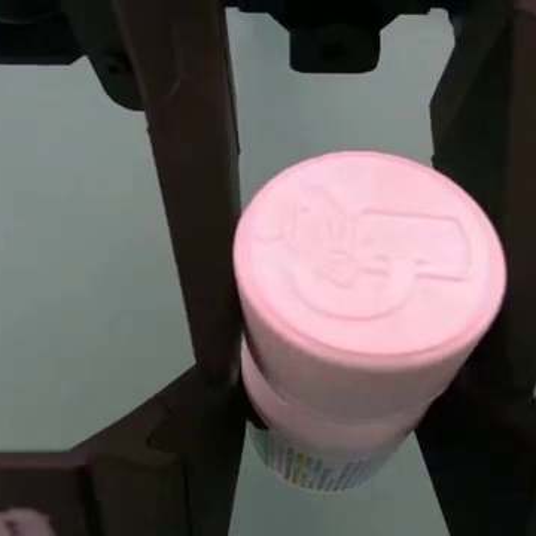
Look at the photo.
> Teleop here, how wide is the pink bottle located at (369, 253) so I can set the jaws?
I'd put it at 1.3 inches.
